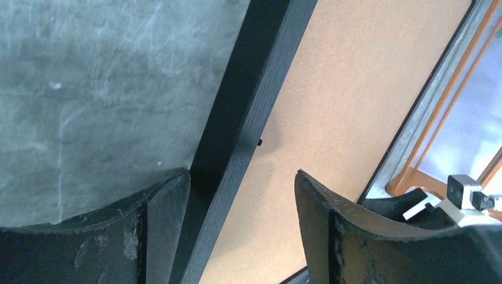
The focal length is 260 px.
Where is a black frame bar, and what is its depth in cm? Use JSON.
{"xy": [276, 20], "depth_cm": 12.5}
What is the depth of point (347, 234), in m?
0.069
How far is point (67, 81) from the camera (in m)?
0.092
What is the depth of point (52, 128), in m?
0.095
